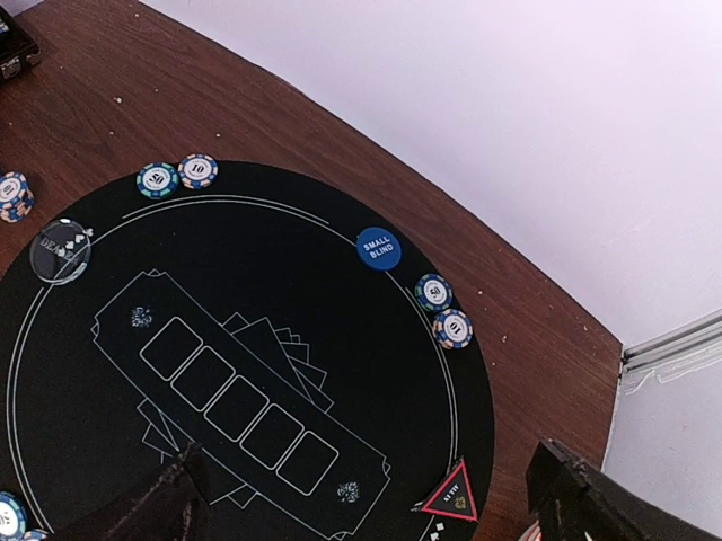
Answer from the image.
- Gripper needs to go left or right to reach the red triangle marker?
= right
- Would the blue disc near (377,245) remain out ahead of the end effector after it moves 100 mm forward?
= yep
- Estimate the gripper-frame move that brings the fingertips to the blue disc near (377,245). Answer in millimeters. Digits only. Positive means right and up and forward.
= [8, -48, 302]
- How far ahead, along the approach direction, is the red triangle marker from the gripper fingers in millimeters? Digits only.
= 120
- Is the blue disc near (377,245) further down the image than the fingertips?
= nope
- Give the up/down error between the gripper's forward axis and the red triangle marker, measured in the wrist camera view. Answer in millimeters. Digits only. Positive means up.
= -216
